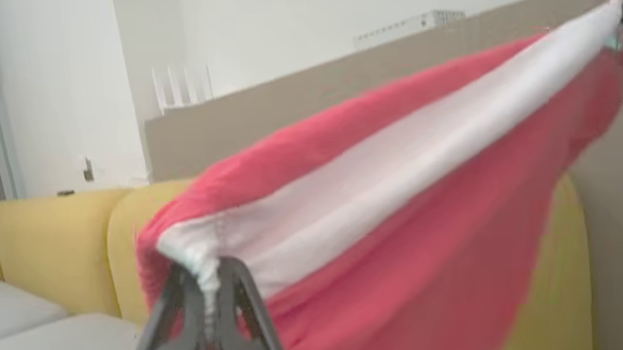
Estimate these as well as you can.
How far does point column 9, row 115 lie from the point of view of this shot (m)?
2.76
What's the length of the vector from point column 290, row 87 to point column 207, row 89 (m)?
0.73
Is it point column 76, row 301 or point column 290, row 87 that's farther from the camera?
point column 76, row 301
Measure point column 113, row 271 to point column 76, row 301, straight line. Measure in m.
0.30
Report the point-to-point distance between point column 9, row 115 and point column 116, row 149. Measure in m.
1.29
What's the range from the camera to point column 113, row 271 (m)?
1.46
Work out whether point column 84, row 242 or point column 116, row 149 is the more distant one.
point column 116, row 149
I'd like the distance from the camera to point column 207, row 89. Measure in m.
1.94
